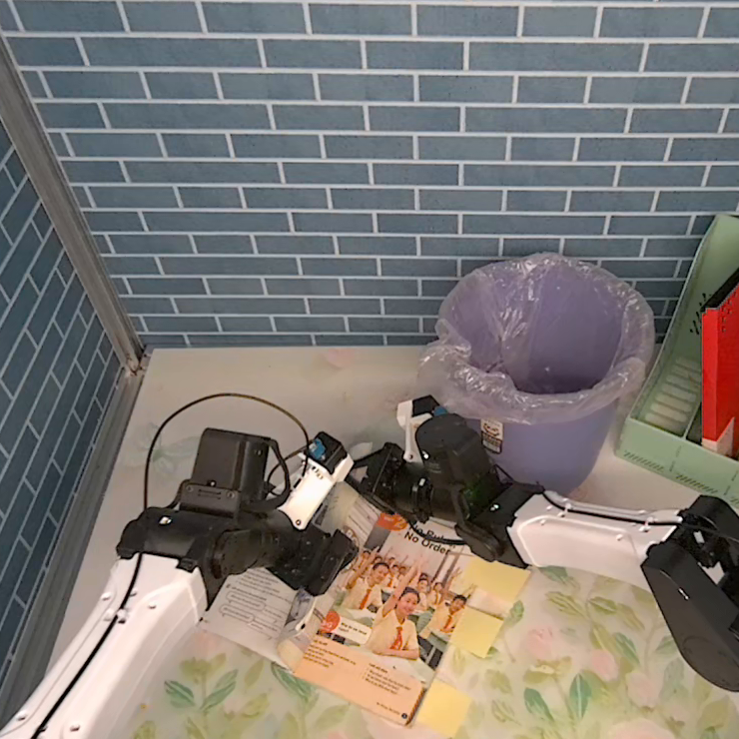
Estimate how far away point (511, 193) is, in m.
1.040
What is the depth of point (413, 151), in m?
0.991
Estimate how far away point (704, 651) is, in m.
0.562
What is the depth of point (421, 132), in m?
0.971
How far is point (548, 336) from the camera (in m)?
1.019
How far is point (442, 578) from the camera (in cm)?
95.6
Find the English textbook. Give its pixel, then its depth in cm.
(376, 636), 90.1 cm
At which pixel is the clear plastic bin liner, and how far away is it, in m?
(525, 339), 1.023 m
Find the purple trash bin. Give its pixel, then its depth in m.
(536, 350), 1.041 m
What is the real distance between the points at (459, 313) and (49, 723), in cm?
62.3
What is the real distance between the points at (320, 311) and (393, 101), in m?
0.388
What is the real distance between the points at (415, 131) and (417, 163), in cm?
4.7
